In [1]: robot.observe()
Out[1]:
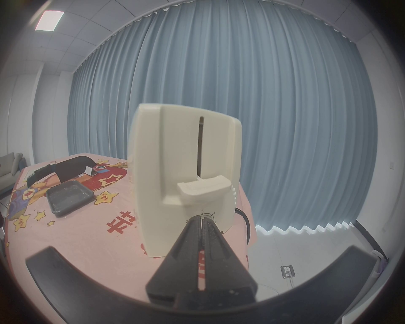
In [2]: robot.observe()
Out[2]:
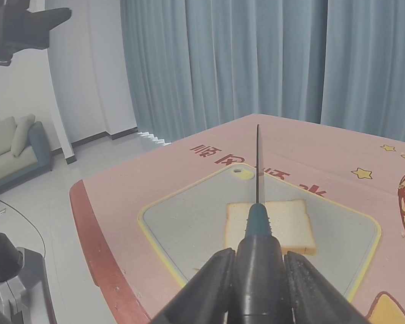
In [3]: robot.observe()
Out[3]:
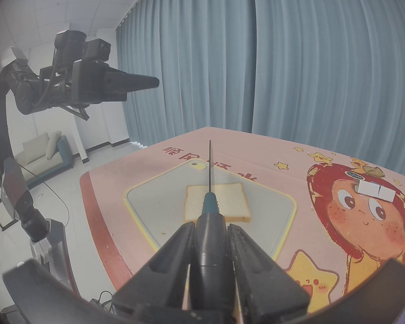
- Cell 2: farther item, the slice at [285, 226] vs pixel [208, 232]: pixel [208, 232]
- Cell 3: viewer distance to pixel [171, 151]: 405 mm
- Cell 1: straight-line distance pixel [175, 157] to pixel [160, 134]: 23 mm
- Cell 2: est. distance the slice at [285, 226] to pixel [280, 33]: 1096 mm
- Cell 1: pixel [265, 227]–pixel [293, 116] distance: 1100 mm
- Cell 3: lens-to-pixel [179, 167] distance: 308 mm
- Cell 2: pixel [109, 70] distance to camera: 2951 mm
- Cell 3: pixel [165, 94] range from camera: 1564 mm
